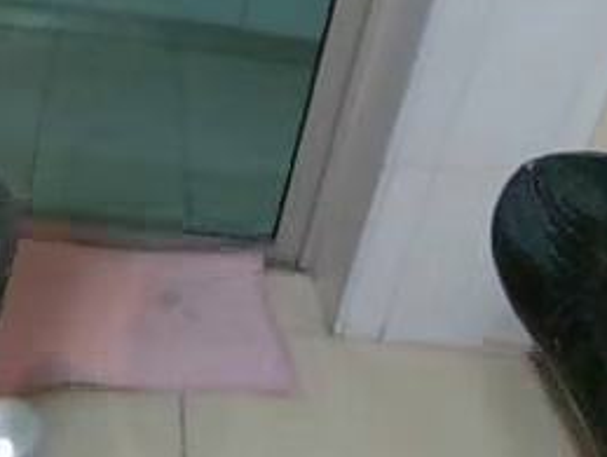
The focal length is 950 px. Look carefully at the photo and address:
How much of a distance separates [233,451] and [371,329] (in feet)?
0.907

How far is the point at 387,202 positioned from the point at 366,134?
0.290 feet

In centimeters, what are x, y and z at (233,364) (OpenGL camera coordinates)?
(-8.8, -16.4, -118.5)

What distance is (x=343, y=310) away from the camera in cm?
125.5

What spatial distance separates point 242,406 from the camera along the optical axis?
3.732ft

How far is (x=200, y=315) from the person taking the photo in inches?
48.56

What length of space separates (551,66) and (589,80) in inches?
1.87

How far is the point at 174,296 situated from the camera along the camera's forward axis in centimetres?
124.9

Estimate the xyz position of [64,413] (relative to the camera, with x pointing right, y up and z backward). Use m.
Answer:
(-0.268, -0.207, -1.067)

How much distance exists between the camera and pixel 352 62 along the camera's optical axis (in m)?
1.182

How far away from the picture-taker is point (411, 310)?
4.152 ft

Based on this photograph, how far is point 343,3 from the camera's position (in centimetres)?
113.4

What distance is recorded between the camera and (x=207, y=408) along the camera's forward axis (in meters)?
1.122

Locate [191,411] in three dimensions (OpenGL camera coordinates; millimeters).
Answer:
(-131, -208, -1113)

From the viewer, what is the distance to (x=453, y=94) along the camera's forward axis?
3.561ft

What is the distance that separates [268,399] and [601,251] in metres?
1.091
